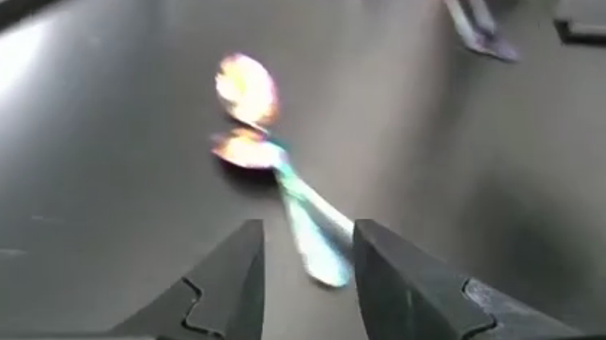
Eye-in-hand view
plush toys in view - No.
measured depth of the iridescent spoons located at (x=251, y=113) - 30 cm.
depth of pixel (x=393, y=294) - 8 cm.
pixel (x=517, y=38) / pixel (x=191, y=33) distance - 29 cm.
